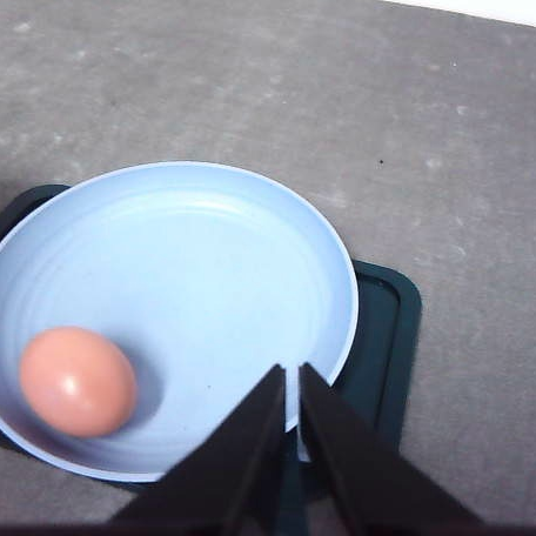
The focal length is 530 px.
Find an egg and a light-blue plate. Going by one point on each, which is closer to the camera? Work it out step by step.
Egg: pixel (78, 381), depth ≈ 23.0 cm
Light-blue plate: pixel (210, 255), depth ≈ 32.3 cm
Comparison: 23.0 < 32.3
Answer: egg
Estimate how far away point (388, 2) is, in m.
0.598
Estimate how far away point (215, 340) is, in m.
0.288
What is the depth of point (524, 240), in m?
0.361
